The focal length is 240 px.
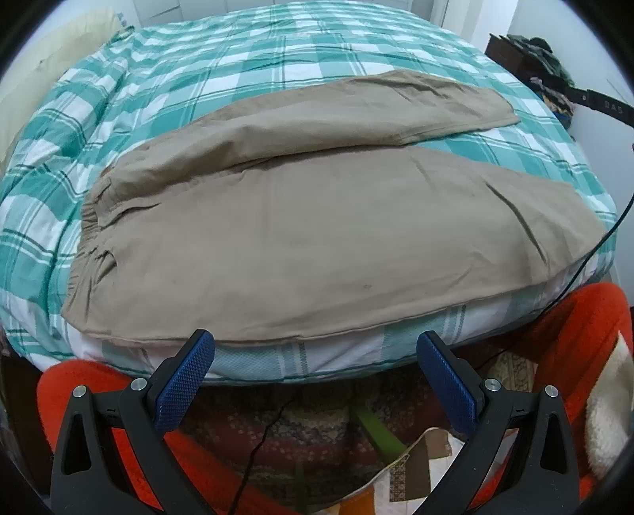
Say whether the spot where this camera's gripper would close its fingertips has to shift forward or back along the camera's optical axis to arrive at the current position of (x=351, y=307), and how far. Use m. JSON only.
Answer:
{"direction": "forward", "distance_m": 0.067}

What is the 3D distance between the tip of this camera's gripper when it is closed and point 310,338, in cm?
6.9

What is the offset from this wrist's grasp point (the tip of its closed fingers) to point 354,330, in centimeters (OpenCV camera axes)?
(3.4, 2.3, 6.6)

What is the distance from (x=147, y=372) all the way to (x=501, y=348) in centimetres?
94.8

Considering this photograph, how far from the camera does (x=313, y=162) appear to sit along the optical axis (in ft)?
0.93

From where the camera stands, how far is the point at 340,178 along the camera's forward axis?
269 millimetres

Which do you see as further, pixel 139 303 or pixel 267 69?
pixel 267 69

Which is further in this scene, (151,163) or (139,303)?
(151,163)

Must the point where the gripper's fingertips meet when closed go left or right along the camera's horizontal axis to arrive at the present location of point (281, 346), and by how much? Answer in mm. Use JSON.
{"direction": "left", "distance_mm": 29}

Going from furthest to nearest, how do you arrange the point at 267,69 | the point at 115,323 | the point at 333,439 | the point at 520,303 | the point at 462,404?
the point at 333,439 > the point at 267,69 > the point at 520,303 > the point at 115,323 > the point at 462,404

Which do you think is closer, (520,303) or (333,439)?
(520,303)

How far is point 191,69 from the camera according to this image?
433mm

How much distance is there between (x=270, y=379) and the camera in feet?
0.73

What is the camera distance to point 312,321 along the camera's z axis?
0.19 meters

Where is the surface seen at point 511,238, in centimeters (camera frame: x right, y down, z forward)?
(23.3, -2.7, 21.7)

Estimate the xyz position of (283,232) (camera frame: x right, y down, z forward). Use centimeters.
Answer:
(-3.0, -2.8, 23.5)

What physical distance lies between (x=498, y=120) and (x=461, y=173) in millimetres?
292

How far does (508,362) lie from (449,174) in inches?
29.69

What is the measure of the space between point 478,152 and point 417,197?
19.0 cm

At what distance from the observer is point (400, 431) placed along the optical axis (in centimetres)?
54.2

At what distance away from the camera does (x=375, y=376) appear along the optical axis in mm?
609

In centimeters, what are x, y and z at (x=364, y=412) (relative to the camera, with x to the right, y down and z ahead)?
(11.7, 35.1, 48.0)

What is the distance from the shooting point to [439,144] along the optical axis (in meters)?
0.31

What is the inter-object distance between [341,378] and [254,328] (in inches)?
4.81

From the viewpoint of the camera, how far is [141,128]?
358mm

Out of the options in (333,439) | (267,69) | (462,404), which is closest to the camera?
(462,404)

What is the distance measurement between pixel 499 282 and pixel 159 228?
37.5 cm
